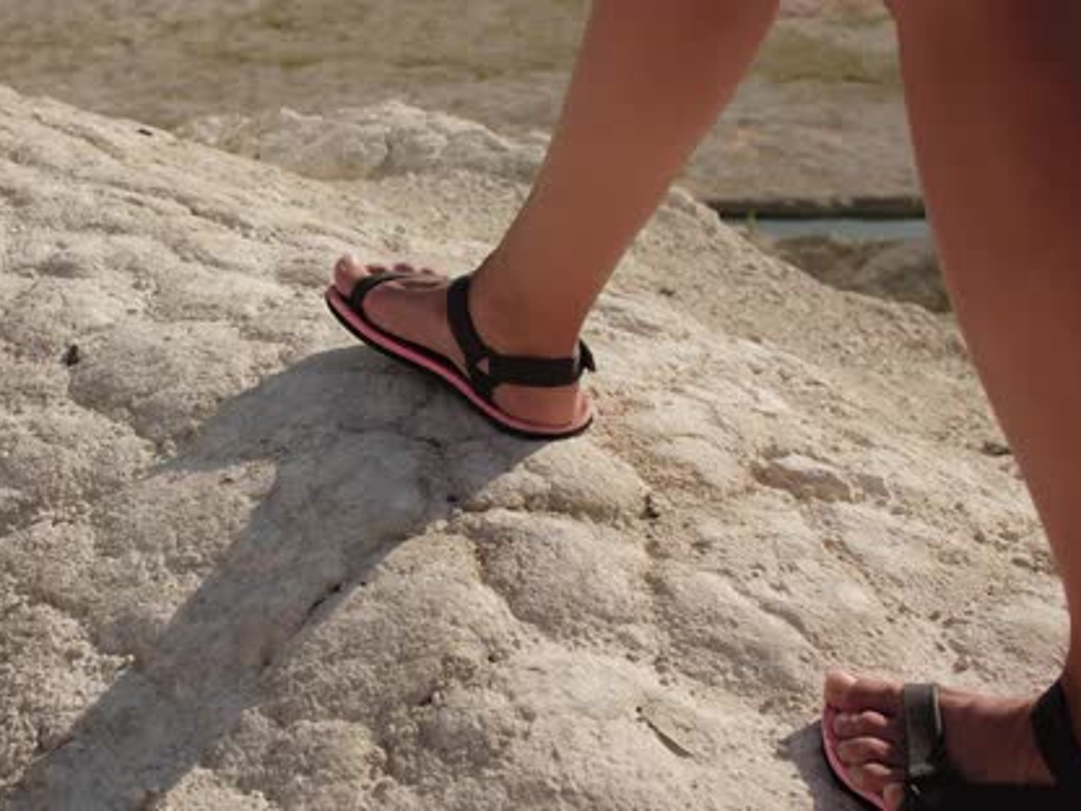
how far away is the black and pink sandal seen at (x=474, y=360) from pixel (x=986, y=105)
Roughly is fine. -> Around 0.6 m
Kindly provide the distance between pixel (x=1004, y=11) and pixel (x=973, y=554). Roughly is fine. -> Around 0.7 m
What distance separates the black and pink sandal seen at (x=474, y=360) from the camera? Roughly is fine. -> Around 2.3 m
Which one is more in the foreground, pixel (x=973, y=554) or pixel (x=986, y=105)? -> Pixel (x=986, y=105)
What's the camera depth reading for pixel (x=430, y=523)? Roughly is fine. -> Around 2.2 m
